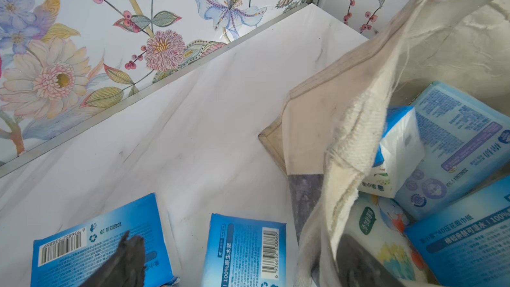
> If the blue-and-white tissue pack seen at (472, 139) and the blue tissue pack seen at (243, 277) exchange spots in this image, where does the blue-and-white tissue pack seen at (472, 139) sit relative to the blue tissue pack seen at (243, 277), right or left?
left
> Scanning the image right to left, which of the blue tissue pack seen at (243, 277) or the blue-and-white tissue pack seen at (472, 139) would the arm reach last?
the blue tissue pack
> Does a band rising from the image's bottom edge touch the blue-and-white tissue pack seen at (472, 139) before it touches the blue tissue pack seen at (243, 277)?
no
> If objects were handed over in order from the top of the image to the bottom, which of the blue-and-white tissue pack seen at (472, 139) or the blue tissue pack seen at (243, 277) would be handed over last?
the blue tissue pack
